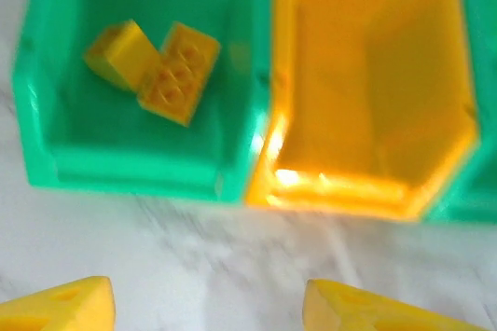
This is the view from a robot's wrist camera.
fingertips to the right of the yellow lego at pixel column 171, row 93? Answer yes or no.
yes

Should the gripper move up or down in the image if it needs to get away from the yellow brick at pixel column 123, row 54?
down

Up or down in the image: which way must the yellow-orange bin at pixel column 373, row 126 move to reach the yellow brick at pixel column 123, row 54?
up

